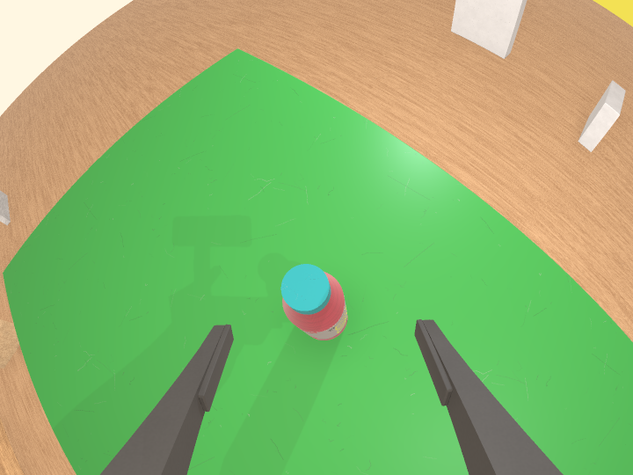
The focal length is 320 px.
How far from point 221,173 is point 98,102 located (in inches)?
94.28

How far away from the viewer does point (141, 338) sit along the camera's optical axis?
31.8cm

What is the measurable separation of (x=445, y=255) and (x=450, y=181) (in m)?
0.091

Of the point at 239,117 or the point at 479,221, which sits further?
the point at 239,117

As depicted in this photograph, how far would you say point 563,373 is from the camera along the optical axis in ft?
0.805

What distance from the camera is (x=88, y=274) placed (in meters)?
0.359

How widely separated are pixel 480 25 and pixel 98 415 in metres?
2.363

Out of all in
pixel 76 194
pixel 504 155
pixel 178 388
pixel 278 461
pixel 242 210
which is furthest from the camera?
pixel 504 155

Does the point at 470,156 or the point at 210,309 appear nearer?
the point at 210,309

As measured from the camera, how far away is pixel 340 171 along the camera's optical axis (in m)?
0.368

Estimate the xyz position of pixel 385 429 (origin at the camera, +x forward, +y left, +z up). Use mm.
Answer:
(256, -63, -175)

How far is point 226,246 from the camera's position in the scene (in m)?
0.349

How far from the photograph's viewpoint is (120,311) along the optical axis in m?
0.333

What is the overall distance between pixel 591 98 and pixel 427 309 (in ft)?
7.314

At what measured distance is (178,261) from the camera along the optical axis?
349mm

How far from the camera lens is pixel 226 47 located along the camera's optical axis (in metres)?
1.927

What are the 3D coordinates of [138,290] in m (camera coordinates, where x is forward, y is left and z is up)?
(0.341, 0.211, -0.063)
